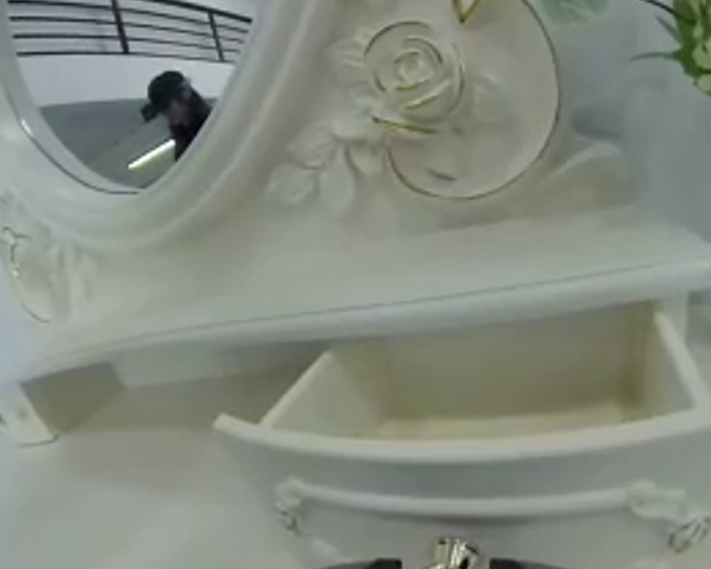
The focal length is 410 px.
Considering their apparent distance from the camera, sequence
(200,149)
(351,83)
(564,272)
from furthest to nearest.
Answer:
(200,149) > (351,83) > (564,272)

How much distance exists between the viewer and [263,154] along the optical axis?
29.9 centimetres

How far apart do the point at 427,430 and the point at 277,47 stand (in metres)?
0.253

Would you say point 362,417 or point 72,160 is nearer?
point 362,417

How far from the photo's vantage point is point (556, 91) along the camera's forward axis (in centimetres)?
21.0

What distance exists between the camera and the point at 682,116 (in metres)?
0.187

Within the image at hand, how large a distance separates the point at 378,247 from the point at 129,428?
287 millimetres

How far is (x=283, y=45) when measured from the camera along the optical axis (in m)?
0.259

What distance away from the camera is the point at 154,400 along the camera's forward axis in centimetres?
39.3

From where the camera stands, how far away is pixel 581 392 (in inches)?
6.67

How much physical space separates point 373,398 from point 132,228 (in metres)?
0.289

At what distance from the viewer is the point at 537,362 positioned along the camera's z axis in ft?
0.566

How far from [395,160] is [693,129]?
181 millimetres

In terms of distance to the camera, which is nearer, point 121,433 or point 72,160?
point 121,433

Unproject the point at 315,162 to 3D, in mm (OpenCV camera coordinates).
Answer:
(-29, -85, 293)

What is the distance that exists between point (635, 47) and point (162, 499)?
15.80 inches

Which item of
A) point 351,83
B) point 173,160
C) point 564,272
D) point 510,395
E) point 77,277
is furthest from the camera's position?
point 77,277

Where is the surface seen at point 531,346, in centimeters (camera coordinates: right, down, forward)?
(7.8, 2.6, 17.0)

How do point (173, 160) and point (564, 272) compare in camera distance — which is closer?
point (564, 272)

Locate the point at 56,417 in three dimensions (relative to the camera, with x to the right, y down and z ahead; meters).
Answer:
(-0.331, 0.130, 0.402)

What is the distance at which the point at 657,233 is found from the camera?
6.09 inches

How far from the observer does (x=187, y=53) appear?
0.343 m

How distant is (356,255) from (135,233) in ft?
0.724
